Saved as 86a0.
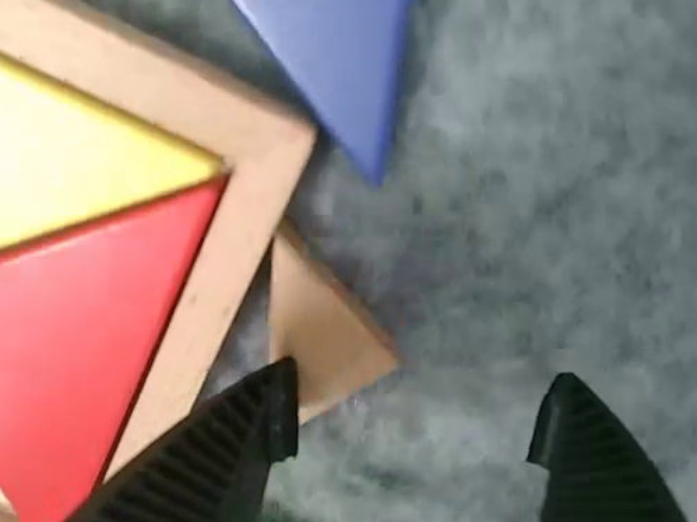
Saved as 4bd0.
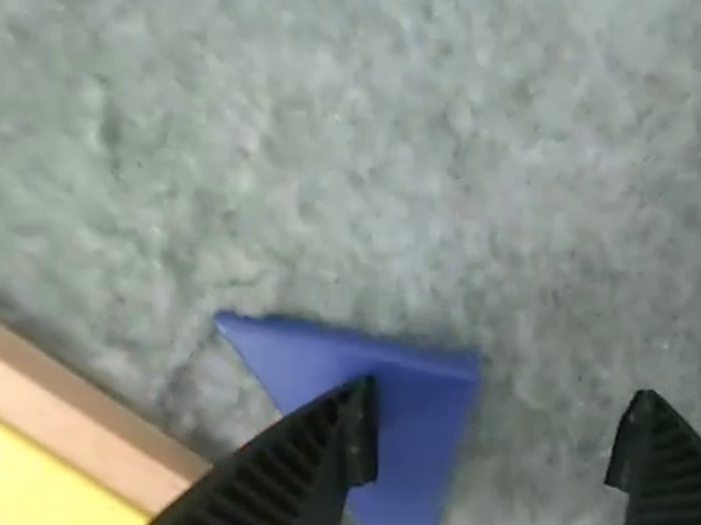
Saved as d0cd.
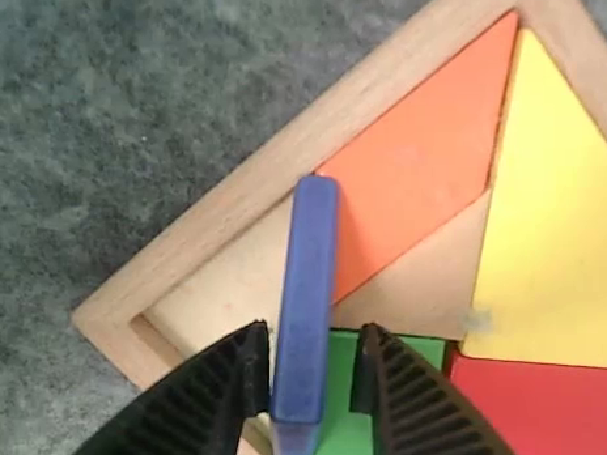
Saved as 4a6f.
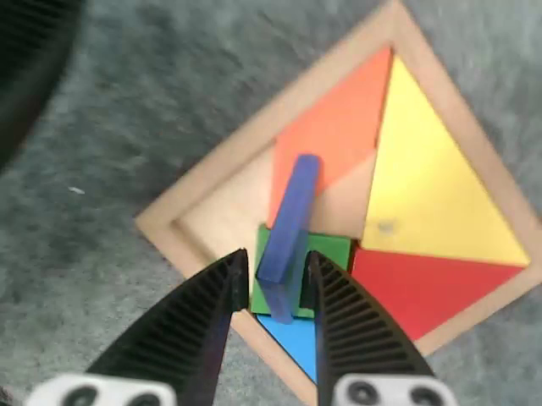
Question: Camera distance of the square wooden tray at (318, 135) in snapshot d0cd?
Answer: Around 12.2 cm.

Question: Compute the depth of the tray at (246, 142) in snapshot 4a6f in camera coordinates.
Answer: Looks like 14.0 cm.

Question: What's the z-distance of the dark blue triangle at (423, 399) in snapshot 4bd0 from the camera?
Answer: The camera is 12.2 cm from the dark blue triangle at (423, 399) in snapshot 4bd0.

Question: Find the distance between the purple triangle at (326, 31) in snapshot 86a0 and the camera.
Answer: About 9.3 cm from the camera.

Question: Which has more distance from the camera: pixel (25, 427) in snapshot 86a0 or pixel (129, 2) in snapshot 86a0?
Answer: It would be pixel (25, 427) in snapshot 86a0.

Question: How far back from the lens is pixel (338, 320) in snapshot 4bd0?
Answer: 12.5 cm.

